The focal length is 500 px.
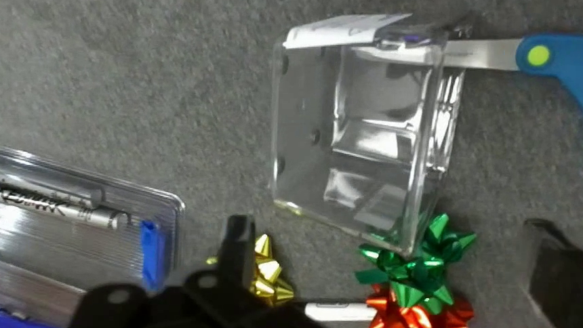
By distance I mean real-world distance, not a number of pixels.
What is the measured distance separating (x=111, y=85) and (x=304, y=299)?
0.679 ft

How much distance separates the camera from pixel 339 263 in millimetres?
344

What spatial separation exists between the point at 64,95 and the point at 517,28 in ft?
1.007

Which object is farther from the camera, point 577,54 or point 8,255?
point 8,255

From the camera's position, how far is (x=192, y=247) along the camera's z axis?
1.252 ft

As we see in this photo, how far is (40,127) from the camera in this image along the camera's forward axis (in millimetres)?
390

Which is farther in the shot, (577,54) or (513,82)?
(513,82)

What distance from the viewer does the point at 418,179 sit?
8.16 inches

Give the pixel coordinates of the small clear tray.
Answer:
(309, 138)

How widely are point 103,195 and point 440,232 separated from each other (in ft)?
0.824

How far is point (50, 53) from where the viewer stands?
1.189 ft

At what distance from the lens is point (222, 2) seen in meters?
0.308

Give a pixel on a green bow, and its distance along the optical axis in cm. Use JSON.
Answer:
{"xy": [417, 268], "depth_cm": 28.7}

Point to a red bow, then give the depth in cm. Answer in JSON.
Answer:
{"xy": [417, 318], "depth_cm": 30.6}

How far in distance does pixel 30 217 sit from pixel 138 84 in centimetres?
15.5

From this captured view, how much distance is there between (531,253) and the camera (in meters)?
0.152

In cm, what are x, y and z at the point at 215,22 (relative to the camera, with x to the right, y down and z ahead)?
(-4.7, -8.8, 31.4)

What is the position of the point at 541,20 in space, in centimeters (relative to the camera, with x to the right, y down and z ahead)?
(12.8, -7.3, 25.5)

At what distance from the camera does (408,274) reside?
29.0cm
